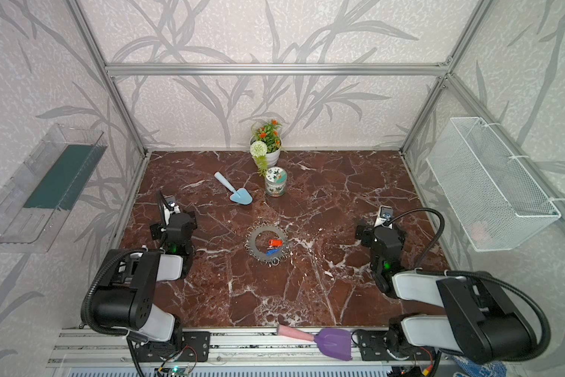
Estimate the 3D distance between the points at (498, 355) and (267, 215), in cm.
70.1
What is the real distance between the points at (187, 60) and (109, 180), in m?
0.531
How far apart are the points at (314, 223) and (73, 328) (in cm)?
82.5
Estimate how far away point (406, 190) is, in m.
1.099
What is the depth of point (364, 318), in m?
0.801
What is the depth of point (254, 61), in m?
0.973
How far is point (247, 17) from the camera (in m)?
0.864
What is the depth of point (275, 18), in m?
0.868
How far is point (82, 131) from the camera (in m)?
0.881
